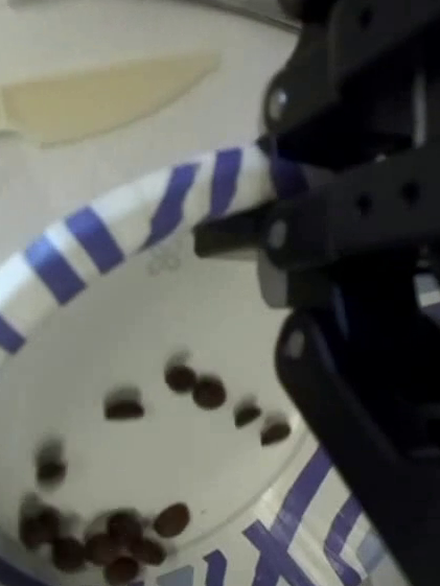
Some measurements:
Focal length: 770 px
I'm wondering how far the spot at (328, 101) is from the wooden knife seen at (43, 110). 11.0 cm
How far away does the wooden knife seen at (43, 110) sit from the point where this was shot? 20.2 cm
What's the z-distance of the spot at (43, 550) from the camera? 20.4 cm
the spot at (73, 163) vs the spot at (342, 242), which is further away the spot at (73, 163)
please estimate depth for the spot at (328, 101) 11.3 cm
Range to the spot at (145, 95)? 21.7 cm
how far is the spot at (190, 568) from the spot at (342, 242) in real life 15.2 cm
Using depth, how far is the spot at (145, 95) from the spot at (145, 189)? 9.1 cm
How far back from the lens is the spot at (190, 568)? 22.5 cm
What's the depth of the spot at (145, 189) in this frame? 13.4 cm
